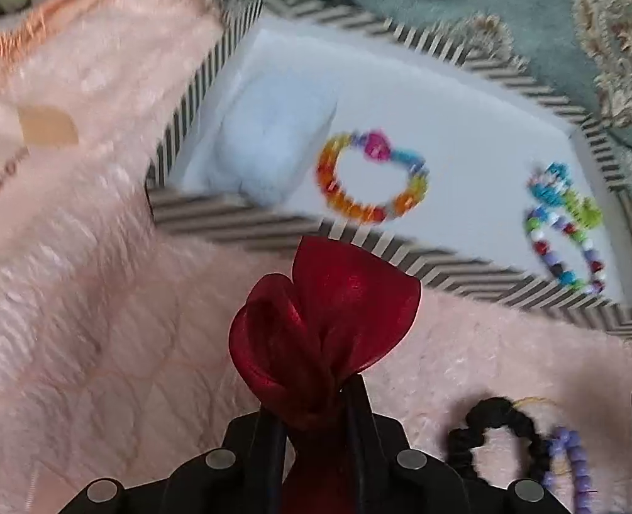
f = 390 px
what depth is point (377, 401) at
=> 15.3 centimeters
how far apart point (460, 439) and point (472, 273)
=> 7.6 centimeters
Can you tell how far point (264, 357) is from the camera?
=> 10.6 centimeters
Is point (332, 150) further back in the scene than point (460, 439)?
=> yes
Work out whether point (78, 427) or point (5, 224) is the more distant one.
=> point (5, 224)
